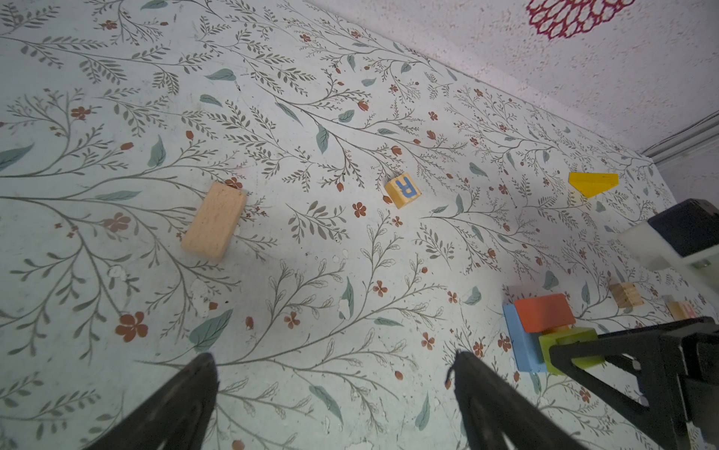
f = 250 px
depth order the yellow wedge at column 592, row 184 vs the blue block at column 521, row 351 - farther: The yellow wedge.
the wood block tower at column 545, row 315 / the tan wooden plank at column 214, row 220 distance: 32.7 cm.
point-to-point distance the blue block at column 521, row 351–the yellow wedge at column 592, row 184: 33.3 cm.
